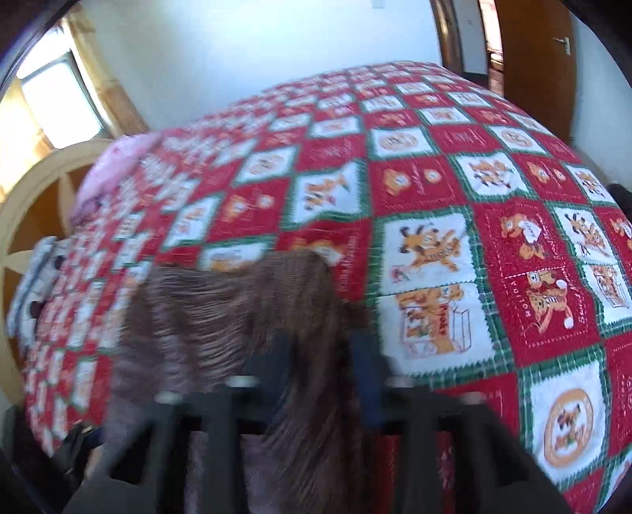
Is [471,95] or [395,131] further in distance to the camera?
[471,95]

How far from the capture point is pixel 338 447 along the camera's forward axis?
0.319 feet

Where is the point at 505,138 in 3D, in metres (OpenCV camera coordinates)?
(0.262, -0.186, 0.224)

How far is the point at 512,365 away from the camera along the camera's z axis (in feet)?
0.336

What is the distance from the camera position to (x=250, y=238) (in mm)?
239

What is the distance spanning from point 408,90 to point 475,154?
0.314 m

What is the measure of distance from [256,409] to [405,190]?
0.218 meters

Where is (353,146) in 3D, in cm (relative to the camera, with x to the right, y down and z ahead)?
(4.6, -16.7, 29.0)

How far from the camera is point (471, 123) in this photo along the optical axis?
0.859 feet

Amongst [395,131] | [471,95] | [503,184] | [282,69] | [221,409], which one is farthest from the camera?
[282,69]

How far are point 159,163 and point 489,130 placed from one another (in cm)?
91.1

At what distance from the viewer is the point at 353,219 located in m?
0.213

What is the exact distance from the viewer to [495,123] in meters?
0.250

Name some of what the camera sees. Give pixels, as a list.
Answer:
- bright window [55, 99]

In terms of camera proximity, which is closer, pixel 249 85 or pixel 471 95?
pixel 471 95

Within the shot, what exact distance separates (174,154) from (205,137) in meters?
0.128

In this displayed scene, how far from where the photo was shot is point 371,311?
15.8 cm

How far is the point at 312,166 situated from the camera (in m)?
0.282
